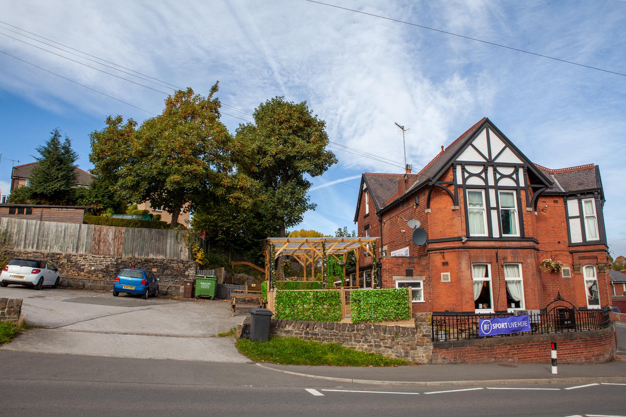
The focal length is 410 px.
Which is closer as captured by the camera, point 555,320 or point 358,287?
point 555,320

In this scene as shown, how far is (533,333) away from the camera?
14.3 m

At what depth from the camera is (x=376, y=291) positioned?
42.8 feet

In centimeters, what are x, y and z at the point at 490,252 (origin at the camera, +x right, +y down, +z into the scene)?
(780, 193, 1788)

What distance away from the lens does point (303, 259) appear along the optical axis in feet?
81.4

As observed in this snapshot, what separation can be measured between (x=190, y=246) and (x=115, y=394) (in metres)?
18.6

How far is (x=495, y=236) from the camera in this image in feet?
59.5

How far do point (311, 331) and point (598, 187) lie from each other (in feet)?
54.1

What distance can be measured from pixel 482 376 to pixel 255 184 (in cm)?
1853

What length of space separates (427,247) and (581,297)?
26.7 ft

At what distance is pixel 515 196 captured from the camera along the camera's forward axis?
18797 mm

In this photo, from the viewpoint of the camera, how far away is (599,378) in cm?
1166

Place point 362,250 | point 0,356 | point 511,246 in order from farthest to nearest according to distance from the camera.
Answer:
1. point 362,250
2. point 511,246
3. point 0,356

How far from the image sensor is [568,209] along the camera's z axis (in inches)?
808

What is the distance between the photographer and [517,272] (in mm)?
17906

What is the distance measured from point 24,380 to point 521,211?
1863cm

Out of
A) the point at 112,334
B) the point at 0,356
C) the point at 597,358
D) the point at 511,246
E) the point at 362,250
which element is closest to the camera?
the point at 0,356

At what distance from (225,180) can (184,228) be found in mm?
4025

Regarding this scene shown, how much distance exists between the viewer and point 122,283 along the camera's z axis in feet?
63.9

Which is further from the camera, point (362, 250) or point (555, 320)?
point (362, 250)

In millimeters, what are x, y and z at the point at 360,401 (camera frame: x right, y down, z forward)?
(892, 3643, 7691)

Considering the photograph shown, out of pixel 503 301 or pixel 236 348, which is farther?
pixel 503 301

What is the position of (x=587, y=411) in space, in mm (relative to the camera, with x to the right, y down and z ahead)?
(5189, 3849, 7711)
